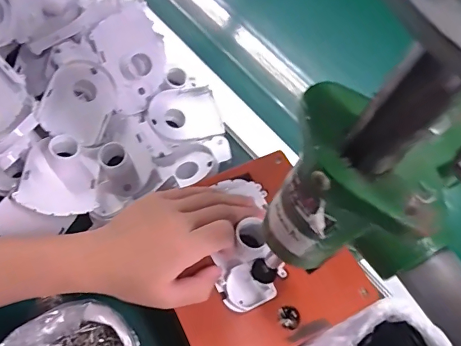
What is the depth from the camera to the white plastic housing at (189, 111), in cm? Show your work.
Edge pixels: (145, 116), (221, 116)
Real size parallel to the image plane ≈ 8.4 cm
Size in the image = 221 - 145 = 76 px
Focal length ≈ 430 px
Distance from the camera = focal length × real size / size in the image = 430 × 8.4 / 76 = 47.5 cm
